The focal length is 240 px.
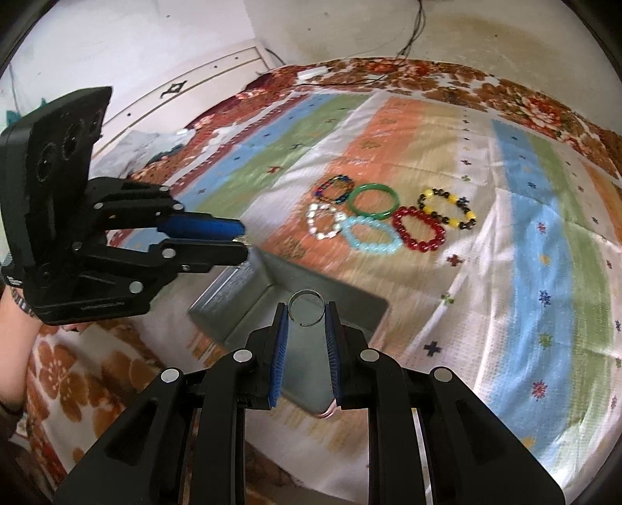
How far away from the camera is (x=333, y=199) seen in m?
0.337

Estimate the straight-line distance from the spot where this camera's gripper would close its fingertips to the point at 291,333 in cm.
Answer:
10.4

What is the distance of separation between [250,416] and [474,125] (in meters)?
0.704

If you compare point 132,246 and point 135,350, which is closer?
point 135,350

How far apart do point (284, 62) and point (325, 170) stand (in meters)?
1.140

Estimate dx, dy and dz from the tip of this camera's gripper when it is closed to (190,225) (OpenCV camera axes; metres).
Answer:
(-0.078, -0.055, 0.011)

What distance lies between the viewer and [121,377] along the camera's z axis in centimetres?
15.3

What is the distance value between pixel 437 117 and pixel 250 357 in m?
0.642

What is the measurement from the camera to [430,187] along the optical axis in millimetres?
316

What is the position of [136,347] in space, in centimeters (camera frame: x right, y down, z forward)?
(-20.9, 11.2, 21.5)

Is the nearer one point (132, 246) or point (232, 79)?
point (132, 246)

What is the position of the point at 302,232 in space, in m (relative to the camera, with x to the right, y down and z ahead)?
(-0.010, -0.029, 0.310)

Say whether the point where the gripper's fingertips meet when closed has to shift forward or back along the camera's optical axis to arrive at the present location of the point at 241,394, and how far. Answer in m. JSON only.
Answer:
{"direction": "back", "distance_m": 0.066}

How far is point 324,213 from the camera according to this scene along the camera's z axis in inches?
12.85

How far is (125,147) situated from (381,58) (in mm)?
1107

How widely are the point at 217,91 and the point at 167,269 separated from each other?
1153 mm

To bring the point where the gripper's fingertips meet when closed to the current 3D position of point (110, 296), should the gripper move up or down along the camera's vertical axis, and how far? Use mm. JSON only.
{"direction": "up", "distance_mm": 17}

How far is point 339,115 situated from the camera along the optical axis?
0.545m

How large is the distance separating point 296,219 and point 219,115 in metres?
0.736

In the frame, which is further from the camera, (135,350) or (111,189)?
(135,350)

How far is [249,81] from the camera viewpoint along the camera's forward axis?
97.6 cm

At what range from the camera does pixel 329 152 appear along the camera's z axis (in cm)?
42.9

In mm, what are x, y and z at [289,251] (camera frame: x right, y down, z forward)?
(-25, -4, 293)

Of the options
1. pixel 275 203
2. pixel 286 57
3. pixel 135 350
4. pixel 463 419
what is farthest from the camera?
pixel 286 57

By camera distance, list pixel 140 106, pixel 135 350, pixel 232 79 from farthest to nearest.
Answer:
pixel 232 79 > pixel 140 106 > pixel 135 350

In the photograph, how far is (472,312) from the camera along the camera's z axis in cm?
19.1

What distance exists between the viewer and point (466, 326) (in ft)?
0.604
